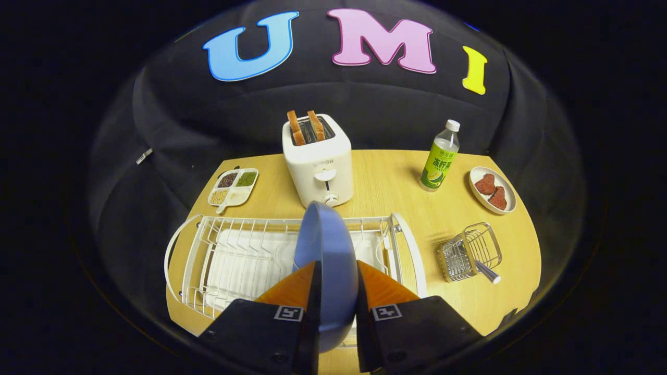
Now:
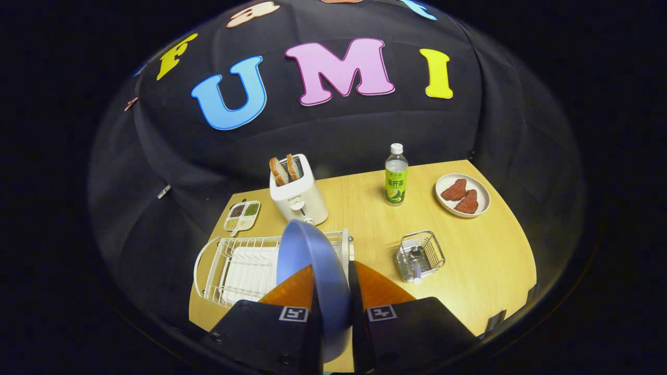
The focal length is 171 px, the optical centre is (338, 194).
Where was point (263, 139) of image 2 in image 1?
[277, 95]
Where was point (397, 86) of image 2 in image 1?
[438, 70]
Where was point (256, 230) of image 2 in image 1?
[251, 207]
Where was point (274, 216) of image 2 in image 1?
[277, 189]
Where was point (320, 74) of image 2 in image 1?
[362, 37]
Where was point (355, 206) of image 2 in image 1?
[383, 187]
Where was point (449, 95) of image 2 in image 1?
[482, 91]
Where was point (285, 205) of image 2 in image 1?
[306, 173]
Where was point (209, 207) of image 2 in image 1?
[193, 175]
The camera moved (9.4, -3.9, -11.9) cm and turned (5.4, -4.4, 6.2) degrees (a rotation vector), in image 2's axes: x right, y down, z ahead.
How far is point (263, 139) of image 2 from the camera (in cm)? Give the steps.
In image 1: (277, 95)
Lens distortion: too large to triangulate
Depth by eye: about 55.0 cm
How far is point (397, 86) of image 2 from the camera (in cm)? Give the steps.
In image 1: (438, 70)
Lens distortion: too large to triangulate
Depth by eye: about 46.2 cm
